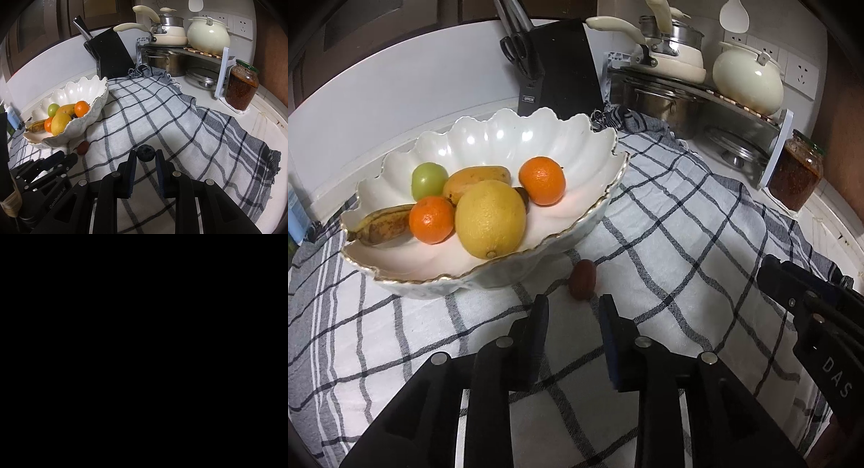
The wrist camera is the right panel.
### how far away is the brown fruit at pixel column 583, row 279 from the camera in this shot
About 15.1 centimetres.

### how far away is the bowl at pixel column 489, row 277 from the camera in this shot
About 10.1 centimetres.

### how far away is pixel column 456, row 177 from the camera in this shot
About 19.1 centimetres.

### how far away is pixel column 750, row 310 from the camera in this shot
About 14.6 centimetres.

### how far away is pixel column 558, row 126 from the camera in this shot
About 25.7 centimetres.

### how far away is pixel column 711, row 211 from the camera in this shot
About 23.0 centimetres.

